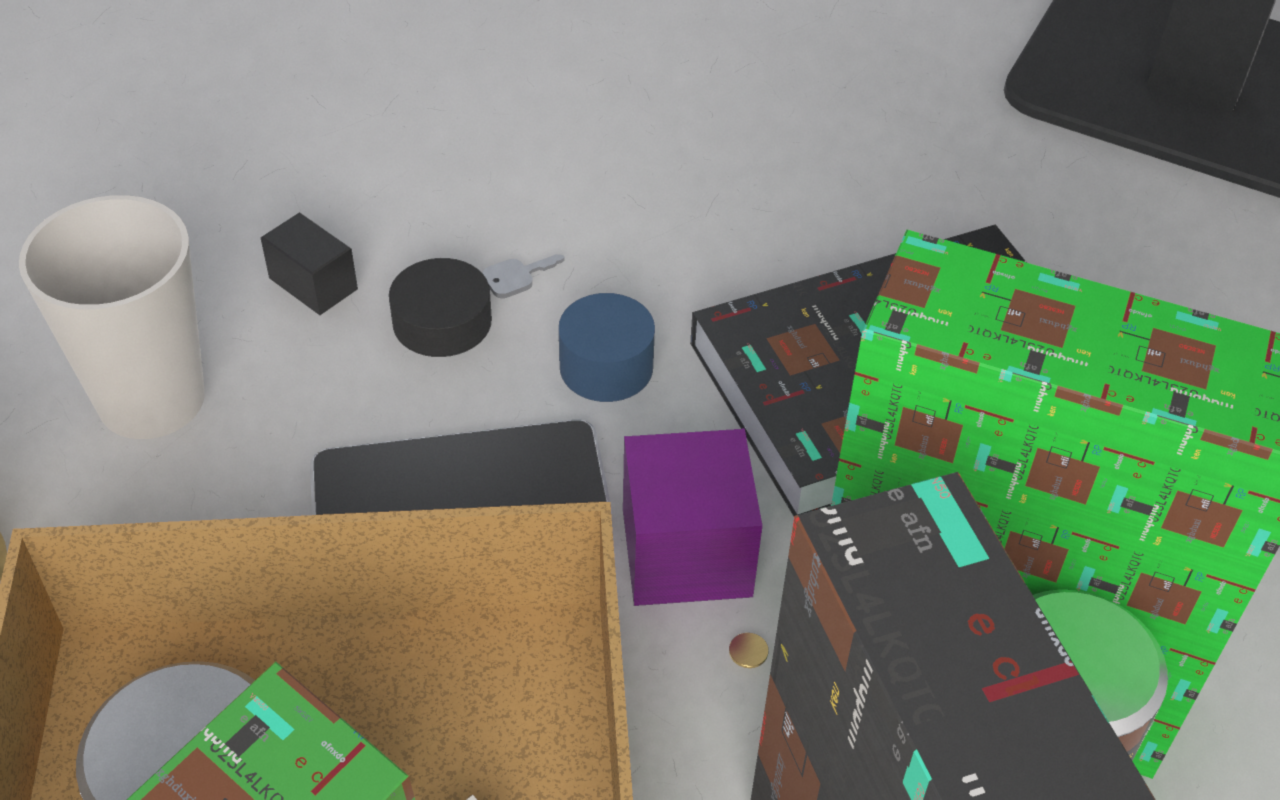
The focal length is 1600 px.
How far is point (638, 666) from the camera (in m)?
0.744
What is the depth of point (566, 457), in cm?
81.4
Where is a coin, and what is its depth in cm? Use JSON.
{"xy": [748, 650], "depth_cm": 74.8}
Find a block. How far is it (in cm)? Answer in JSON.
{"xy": [309, 263], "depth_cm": 86.7}
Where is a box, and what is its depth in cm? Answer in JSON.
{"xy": [1081, 440], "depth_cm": 57.8}
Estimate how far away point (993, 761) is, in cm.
47.6
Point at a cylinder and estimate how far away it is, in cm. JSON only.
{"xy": [606, 347], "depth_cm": 83.4}
